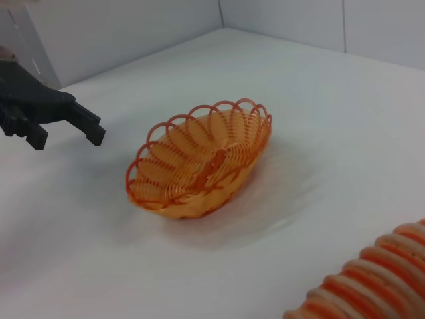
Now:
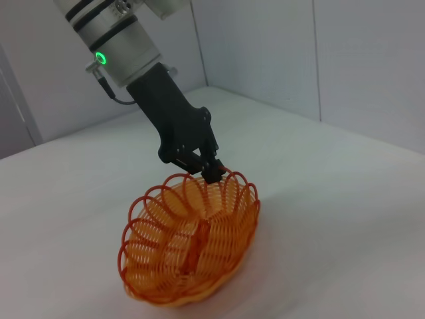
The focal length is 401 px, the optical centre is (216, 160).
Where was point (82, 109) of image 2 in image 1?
[99, 53]
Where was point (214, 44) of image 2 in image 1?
out of view
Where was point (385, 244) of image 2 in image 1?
[416, 158]
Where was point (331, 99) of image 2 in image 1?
[356, 28]
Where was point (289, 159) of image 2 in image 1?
[314, 89]
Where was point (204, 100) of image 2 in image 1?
[222, 41]
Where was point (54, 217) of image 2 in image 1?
[82, 151]
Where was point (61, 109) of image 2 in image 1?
[78, 53]
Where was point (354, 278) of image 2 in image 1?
[386, 189]
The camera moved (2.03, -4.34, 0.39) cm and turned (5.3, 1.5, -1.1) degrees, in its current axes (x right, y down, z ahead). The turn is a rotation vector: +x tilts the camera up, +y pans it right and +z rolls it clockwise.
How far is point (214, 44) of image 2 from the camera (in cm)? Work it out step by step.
Same point in image 1: out of view, so can't triangulate
Estimated depth ~ 90.3 cm
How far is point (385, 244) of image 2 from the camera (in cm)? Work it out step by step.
Same point in image 1: (416, 158)
Lens distortion: small
Without the rotation = (416, 158) rotated by (-5.3, -1.5, 1.1) degrees = (404, 199)
Parallax in y = 199 - 244 = -45 px
Pixels from centre = 199 - 160 = 39 px
Depth = (focal length * move down - pixels from centre * move ahead) / parallax = (401 * (-4.34) - 39 * 0.39) / (-45) = (-1740.34 - 15.21) / (-45) = -1755.55 / (-45) = 39.0 cm
